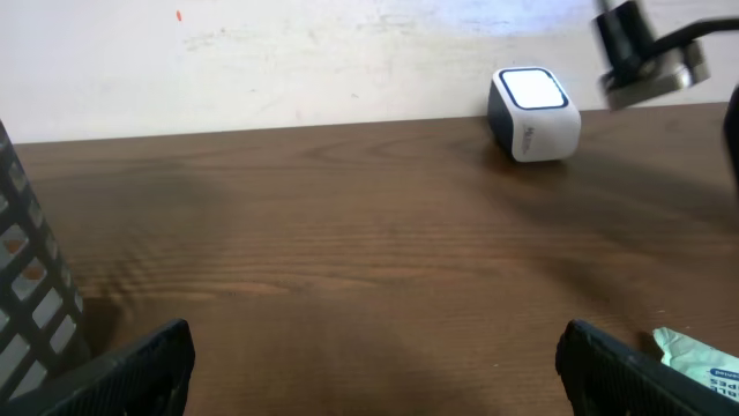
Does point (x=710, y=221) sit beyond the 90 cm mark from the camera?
no
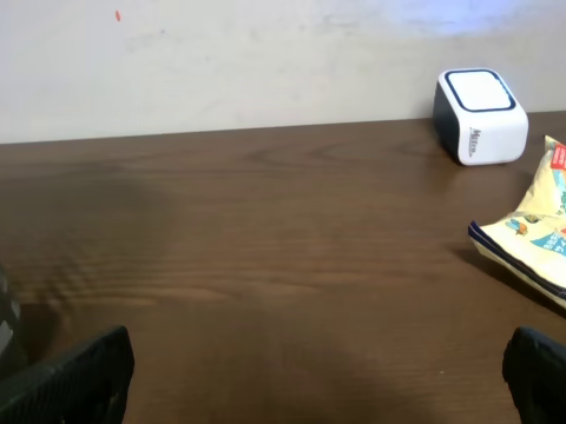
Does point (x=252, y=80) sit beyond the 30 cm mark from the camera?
yes
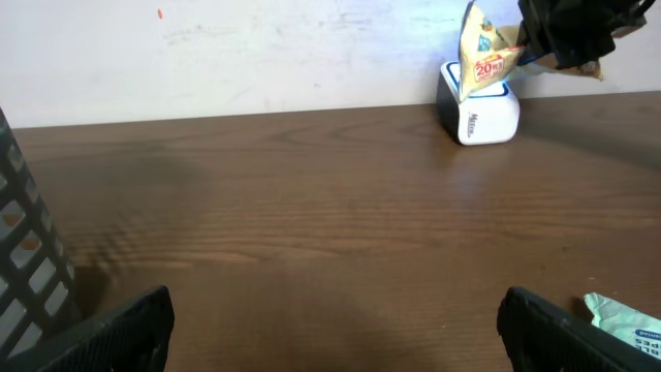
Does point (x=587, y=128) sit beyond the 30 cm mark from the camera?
yes
